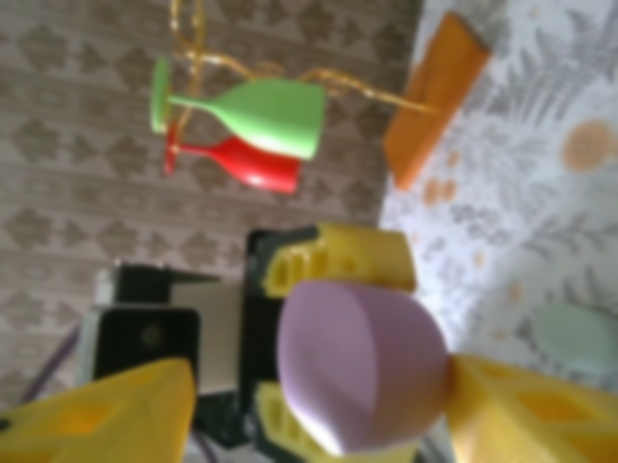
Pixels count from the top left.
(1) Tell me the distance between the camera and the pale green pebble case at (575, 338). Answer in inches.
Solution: 9.6 inches
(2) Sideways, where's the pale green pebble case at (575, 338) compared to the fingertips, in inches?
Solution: right: 6.8 inches
